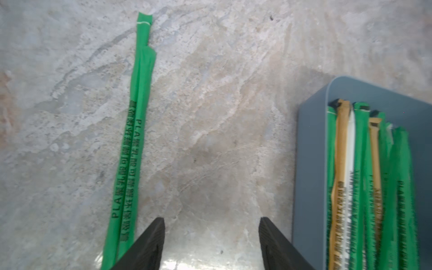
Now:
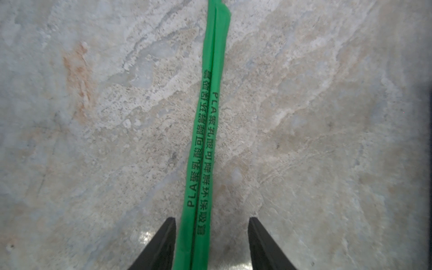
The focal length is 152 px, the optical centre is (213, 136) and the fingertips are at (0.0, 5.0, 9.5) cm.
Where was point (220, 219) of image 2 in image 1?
[145, 226]
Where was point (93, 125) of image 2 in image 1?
[15, 150]
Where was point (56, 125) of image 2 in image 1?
out of view
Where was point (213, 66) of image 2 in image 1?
[138, 97]
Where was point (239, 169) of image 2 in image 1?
[162, 182]
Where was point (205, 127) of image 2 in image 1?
[130, 148]
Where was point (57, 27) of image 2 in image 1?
out of view
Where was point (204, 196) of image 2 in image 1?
[127, 207]
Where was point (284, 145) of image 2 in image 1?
[200, 159]
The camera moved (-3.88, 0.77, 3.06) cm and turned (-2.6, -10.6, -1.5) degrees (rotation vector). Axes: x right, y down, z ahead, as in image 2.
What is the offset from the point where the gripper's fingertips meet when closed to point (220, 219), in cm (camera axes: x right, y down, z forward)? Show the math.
Same point in image 1: (145, 226)
Lens distortion: small
Corrected for the turn = (145, 226) rotated by (2.6, 10.6, 1.5) degrees = (176, 210)
Shift in x = 176 - 220 = -44 px
Pixels from centre = 176 - 213 = -37 px
Depth = (focal length · move right - pixels from centre · move ahead) / shift = (152 · (-3.88) - (-37) · 3.06) / (-44) = (-589.76 - (-113.22)) / (-44) = -476.54 / (-44) = 10.8 cm
Right of the camera ≈ 0.5 cm
Down from the camera ≈ 5.5 cm
Offset = (right, down, depth) - fingertips = (0.5, 5.5, 10.8) - (0.0, 5.0, 9.5) = (0.5, 0.5, 1.3) cm
Would closing now pinch that exact spot? maybe
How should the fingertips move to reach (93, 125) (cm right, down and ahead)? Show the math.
Same point in image 1: (15, 150)
Lens distortion: small
Corrected for the turn = (15, 150) rotated by (2.6, 10.6, 1.5) degrees = (77, 137)
Shift in x = 77 - 93 = -16 px
Pixels from centre = 77 - 213 = -136 px
Depth = (focal length · move right - pixels from centre · move ahead) / shift = (152 · (-3.88) - (-136) · 3.06) / (-16) = (-589.76 - (-416.16)) / (-16) = -173.6 / (-16) = 10.8 cm
Right of the camera = (x - centre x) · depth / focal length = (93 - 213) · 10.8 / 152 = -8.5 cm
Down from the camera = (y - centre y) · depth / focal length = (125 - 136) · 10.8 / 152 = -0.8 cm
Offset = (right, down, depth) - fingertips = (-8.5, -0.8, 10.8) - (0.0, 5.0, 9.5) = (-8.5, -5.8, 1.3) cm
Would closing now pinch that exact spot? no
